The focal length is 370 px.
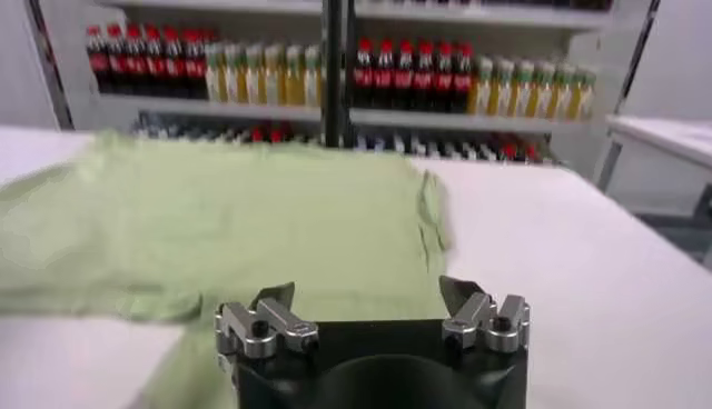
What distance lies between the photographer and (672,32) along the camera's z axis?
1.71m

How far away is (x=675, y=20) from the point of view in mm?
1676

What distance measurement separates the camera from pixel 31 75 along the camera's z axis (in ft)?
6.72

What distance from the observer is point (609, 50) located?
1245mm

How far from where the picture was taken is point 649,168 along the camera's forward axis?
6.851 ft

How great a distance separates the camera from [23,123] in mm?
2210

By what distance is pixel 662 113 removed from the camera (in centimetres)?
187.6

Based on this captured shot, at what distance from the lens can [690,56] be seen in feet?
5.77

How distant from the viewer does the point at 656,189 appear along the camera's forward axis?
6.840 ft
